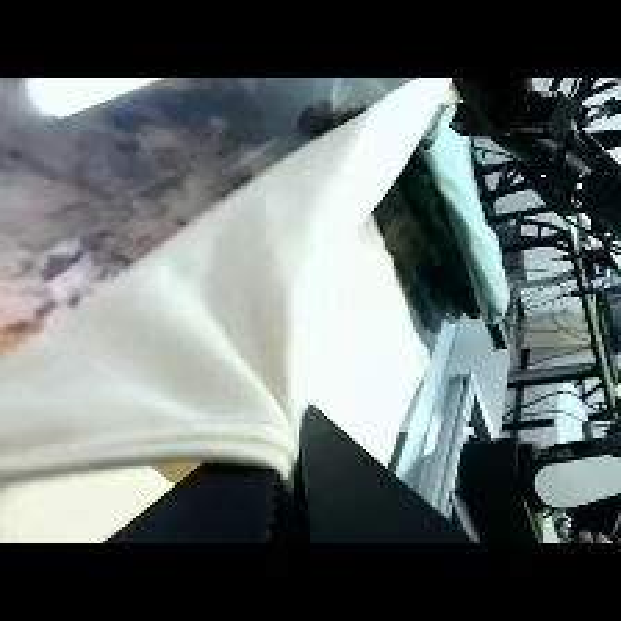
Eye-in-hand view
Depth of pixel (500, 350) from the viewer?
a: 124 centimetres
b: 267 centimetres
a

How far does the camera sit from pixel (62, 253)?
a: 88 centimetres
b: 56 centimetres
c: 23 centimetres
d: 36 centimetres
d

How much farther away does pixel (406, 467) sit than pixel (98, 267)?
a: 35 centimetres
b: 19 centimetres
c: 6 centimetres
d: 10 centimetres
a

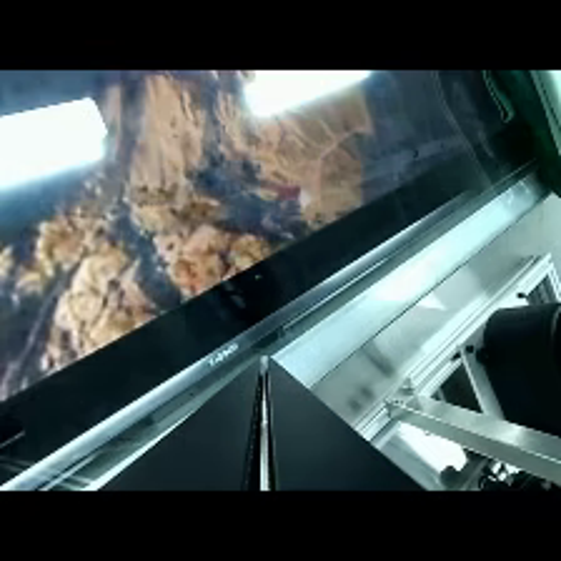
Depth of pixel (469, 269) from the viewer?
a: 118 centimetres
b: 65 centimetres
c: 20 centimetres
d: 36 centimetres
b

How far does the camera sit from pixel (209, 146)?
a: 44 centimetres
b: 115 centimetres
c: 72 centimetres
a

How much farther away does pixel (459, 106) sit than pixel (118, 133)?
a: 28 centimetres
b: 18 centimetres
a

